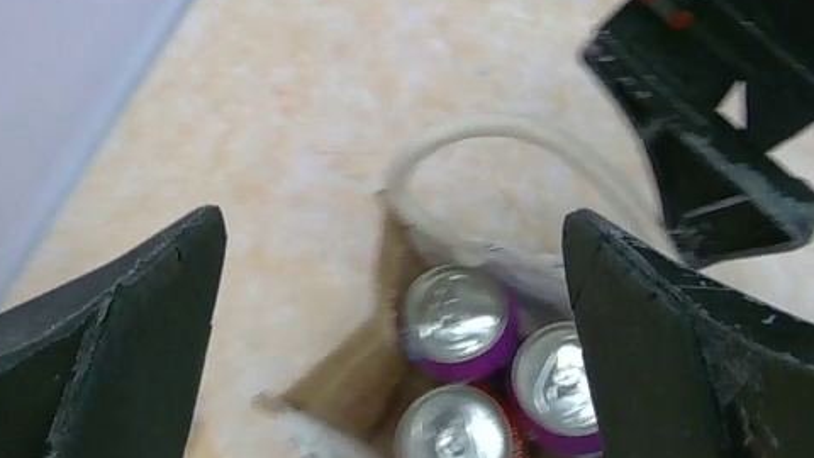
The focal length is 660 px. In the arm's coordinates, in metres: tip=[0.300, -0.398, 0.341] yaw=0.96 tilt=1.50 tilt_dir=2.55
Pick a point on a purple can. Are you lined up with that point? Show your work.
Purple can: pixel (458, 318)
Spot straight below the gripper: (520, 436)
Gap right in the picture ~ -0.026 m
Gap up in the picture ~ 0.058 m
Picture right, in the arm's axes = (cos(yaw), sin(yaw)) = (cos(0.96), sin(0.96)) = (0.574, 0.819)
Picture up, in the arm's axes = (-sin(yaw), cos(yaw)) = (-0.819, 0.574)
Move = gap right * picture right + gap up * picture up = -0.026 * (0.574, 0.819) + 0.058 * (-0.819, 0.574) = (-0.062, 0.012) m
New position = tip + move = (0.300, -0.398) + (-0.062, 0.012) = (0.238, -0.386) m
Length of the move = sqrt((-0.062)**2 + 0.012**2) = 0.063 m
Lined up (within 0.02 m)? 0.063 >= 0.02, so no
